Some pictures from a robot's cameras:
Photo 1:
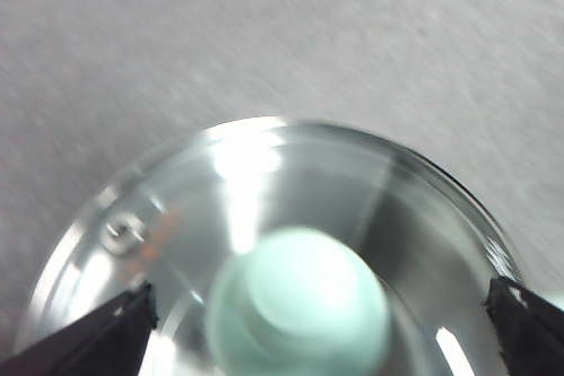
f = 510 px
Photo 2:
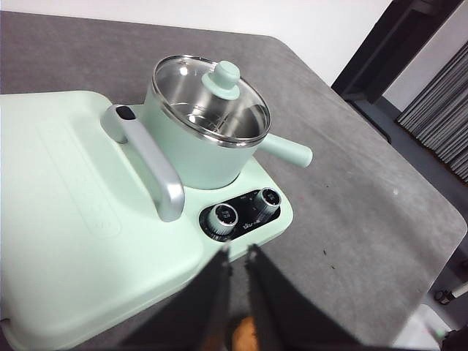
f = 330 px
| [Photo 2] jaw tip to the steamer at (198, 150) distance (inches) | 10.1 |
